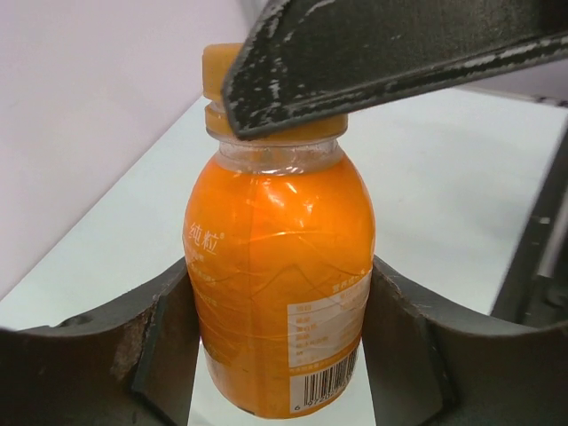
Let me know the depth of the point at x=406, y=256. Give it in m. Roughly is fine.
Roughly 0.48 metres from the viewpoint.

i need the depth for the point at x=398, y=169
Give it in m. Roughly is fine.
Close to 0.56 metres.

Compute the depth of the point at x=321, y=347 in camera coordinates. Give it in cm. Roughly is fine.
It's about 11 centimetres away.

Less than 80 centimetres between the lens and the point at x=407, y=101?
Yes

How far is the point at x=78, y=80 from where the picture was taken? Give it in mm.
It's about 606 millimetres away.

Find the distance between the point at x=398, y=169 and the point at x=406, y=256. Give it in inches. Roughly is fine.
Just about 6 inches.

